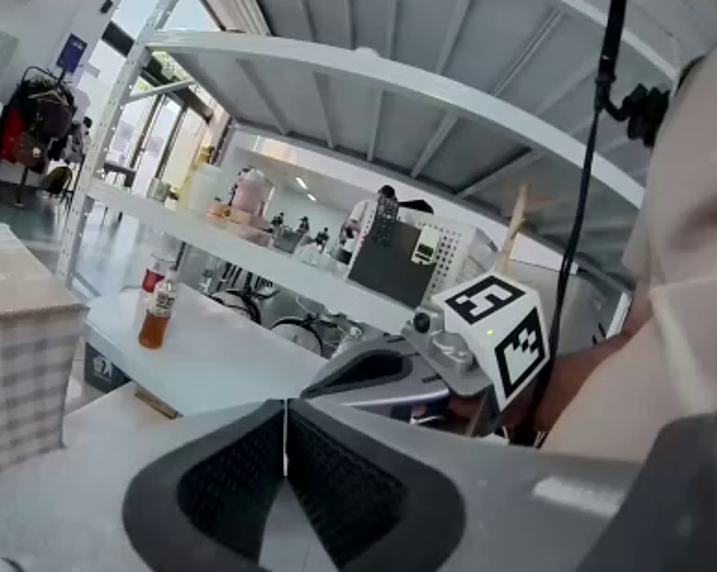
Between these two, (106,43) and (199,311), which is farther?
(106,43)

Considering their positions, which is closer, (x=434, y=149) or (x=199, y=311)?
(x=434, y=149)

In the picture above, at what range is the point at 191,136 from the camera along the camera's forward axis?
4.617 meters

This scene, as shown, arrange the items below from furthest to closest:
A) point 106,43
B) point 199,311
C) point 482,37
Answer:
point 106,43, point 199,311, point 482,37

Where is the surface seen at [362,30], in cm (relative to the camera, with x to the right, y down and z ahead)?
(6.5, -93.2, 81.7)

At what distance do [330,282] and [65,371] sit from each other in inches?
26.62

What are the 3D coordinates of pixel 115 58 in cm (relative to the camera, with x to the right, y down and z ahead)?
(-329.7, -333.4, 229.3)

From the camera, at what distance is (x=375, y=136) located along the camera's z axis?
79.0cm

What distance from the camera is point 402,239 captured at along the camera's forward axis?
0.622 meters

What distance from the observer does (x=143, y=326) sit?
0.576m

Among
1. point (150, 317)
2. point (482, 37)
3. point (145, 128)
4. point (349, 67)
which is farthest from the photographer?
point (145, 128)

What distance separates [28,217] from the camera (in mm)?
1570

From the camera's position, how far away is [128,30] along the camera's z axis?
2.209 metres

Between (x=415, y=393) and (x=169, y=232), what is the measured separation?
52.9 cm

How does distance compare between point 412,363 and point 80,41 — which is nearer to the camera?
point 412,363

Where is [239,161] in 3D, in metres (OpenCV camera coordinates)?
(-0.544, -0.594, 1.167)

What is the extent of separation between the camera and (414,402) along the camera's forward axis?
0.195 metres

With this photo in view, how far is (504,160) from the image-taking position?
674mm

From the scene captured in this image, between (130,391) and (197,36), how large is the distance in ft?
4.240

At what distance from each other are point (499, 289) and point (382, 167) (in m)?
0.931

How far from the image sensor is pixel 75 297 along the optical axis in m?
0.435

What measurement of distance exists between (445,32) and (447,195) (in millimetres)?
567

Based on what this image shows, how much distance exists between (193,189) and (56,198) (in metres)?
4.017
